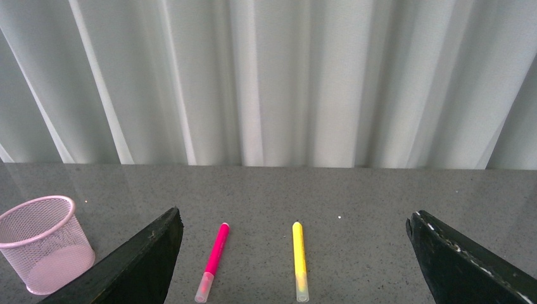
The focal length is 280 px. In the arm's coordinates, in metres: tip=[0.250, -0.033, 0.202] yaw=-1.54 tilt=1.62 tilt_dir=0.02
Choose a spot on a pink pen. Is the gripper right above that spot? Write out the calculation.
Pink pen: at (211, 267)
Going straight down, the gripper lands: below the image
Gap right in the image ≈ -0.104 m
Gap up in the image ≈ 0.196 m
Image right, in the arm's axes = (cos(yaw), sin(yaw)) = (cos(-1.54), sin(-1.54)) = (0.031, -1.000)
Image up, in the arm's axes = (-sin(yaw), cos(yaw)) = (1.000, 0.031)
Move = gap right × image right + gap up × image up = -0.104 × (0.031, -1.000) + 0.196 × (1.000, 0.031) = (0.193, 0.110) m
Goal = tip + move = (0.250, -0.033) + (0.193, 0.110) = (0.443, 0.077) m
Distance to move = √(0.193² + 0.110²) = 0.222 m
Lined up (within 0.02 m)? 0.222 ≥ 0.02, so no
